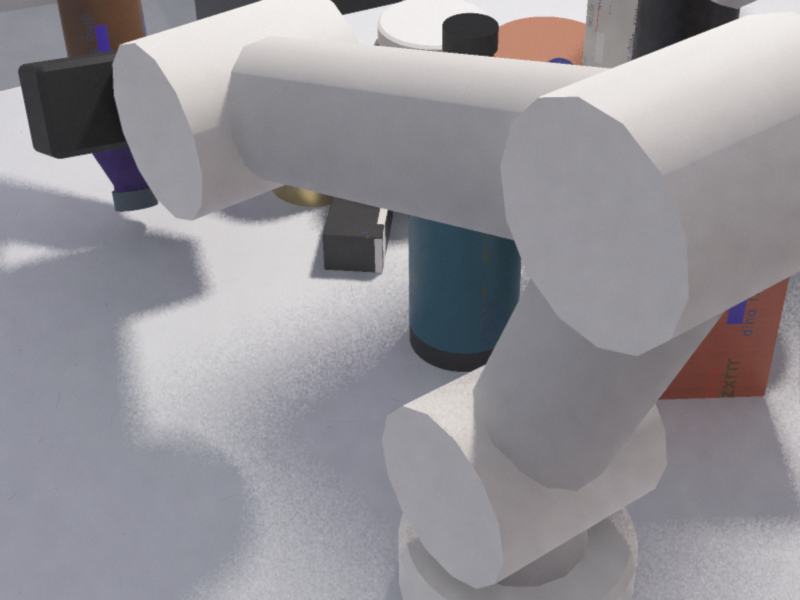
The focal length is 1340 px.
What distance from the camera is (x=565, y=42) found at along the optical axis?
3.738 ft

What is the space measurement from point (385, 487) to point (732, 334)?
0.215 m

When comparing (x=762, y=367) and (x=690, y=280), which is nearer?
(x=690, y=280)

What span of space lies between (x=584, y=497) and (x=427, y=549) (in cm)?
8.8

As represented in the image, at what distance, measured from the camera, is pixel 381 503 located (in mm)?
728

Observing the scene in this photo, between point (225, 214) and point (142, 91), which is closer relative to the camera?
point (142, 91)

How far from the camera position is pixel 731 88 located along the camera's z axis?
42.3cm

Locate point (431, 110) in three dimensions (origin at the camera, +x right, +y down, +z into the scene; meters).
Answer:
(0.012, -0.073, 0.515)

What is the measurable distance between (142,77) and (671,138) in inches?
12.35

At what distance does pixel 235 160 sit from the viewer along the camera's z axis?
0.629 m

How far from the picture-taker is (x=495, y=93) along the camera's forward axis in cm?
49.6

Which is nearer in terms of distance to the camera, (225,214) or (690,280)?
(690,280)

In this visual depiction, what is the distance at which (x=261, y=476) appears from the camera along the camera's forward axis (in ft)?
2.446

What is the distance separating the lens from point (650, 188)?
0.405 metres

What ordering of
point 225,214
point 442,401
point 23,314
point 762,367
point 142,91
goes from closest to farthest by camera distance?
point 442,401
point 142,91
point 762,367
point 23,314
point 225,214

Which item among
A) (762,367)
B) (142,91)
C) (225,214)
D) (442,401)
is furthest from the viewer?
(225,214)

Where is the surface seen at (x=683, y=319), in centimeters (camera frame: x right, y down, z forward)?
(8.9, 0.6, 41.9)

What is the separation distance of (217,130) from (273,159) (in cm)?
3.3

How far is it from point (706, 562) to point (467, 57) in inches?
12.28

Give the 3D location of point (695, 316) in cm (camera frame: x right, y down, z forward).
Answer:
(9.4, 0.5, 42.4)

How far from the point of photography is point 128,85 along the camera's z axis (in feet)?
2.155

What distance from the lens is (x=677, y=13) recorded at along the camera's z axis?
864mm

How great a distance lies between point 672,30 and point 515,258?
20.9 centimetres
